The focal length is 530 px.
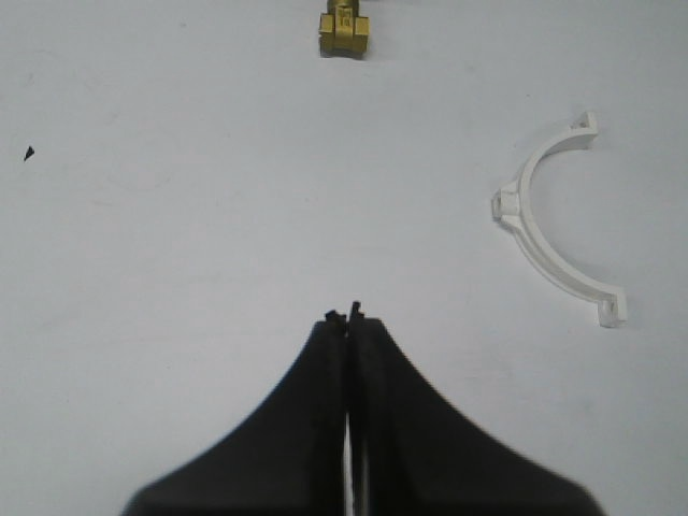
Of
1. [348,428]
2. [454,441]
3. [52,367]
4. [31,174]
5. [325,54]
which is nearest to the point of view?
[454,441]

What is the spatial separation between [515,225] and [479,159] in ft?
0.188

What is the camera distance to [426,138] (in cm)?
37.6

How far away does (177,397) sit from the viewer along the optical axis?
0.960 feet

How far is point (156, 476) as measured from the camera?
27.7 centimetres

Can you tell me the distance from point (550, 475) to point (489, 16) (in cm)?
42.4

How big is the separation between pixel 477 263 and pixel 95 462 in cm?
24.7

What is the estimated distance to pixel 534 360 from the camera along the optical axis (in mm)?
324

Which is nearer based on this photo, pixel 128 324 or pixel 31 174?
pixel 128 324

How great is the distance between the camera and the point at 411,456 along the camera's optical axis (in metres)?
0.068

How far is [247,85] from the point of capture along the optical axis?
374 mm

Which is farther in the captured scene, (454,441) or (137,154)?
(137,154)

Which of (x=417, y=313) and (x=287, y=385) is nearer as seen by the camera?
(x=287, y=385)

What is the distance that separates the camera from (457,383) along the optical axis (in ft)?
1.027

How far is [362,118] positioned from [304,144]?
4.7cm

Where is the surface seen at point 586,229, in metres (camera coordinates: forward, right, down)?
(0.363, 0.165, -0.003)

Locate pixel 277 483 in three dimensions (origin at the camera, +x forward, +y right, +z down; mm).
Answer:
(61, -8, 29)

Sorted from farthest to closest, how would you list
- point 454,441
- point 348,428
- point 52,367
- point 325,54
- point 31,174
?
point 325,54
point 31,174
point 52,367
point 348,428
point 454,441

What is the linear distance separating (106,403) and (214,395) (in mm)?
57

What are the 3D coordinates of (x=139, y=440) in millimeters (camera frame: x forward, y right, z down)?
(283, -109, 110)

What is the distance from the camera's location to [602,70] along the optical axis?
1.374 ft

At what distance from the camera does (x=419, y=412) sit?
0.081 metres

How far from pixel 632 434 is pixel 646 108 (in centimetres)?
24.4
